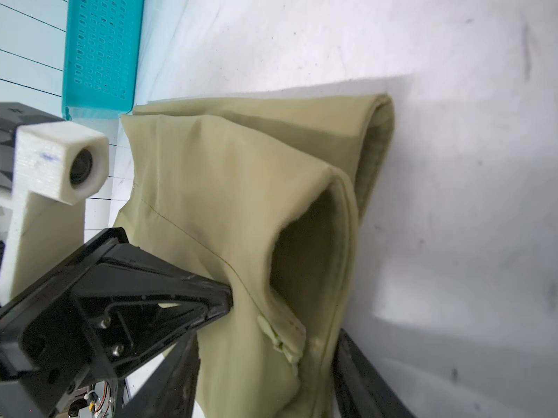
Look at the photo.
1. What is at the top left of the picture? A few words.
A teal perforated plastic basket
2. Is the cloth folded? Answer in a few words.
Yes, it is folded.
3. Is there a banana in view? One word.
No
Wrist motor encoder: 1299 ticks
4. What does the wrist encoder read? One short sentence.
The wrist encoder reads 1299 ticks.
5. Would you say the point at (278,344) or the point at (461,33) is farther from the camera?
point at (278,344)
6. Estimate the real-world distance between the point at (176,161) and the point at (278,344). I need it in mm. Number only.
137
